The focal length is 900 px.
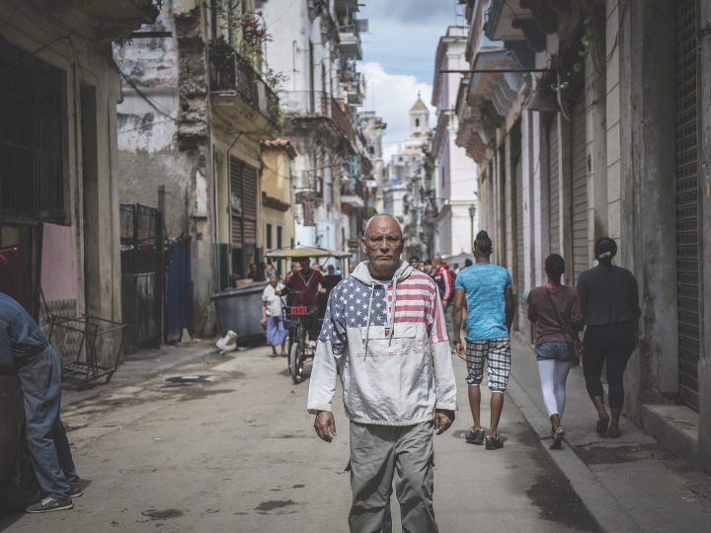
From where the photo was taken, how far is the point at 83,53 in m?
13.3

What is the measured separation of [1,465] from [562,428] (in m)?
4.45

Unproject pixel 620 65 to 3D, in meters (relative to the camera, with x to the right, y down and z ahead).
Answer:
(2.54, -1.93, 8.68)

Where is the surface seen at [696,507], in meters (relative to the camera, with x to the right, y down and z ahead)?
(2.07, 1.47, 5.50)

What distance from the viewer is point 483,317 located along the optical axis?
771 centimetres

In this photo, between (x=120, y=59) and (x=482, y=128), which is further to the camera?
(x=482, y=128)

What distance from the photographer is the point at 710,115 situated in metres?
6.19

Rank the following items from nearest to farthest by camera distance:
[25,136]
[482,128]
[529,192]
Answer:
1. [25,136]
2. [529,192]
3. [482,128]

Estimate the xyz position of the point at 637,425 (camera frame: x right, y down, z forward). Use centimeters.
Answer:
(254, 144, 815)

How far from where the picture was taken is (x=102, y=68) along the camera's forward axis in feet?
46.4

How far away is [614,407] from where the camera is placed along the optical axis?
25.3ft

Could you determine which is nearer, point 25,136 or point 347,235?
point 25,136

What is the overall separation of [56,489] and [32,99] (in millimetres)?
7296

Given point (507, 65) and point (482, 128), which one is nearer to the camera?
point (507, 65)

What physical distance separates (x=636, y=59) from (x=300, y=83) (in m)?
32.3

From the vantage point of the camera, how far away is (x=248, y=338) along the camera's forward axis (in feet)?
59.4

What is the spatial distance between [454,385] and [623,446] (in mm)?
3533

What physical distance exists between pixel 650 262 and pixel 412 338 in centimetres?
442

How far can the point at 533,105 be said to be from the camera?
1430 cm

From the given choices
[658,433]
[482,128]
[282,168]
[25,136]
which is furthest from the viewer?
[282,168]

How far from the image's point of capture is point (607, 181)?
409 inches

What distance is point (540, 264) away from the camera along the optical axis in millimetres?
17094

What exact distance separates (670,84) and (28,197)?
8.00 m
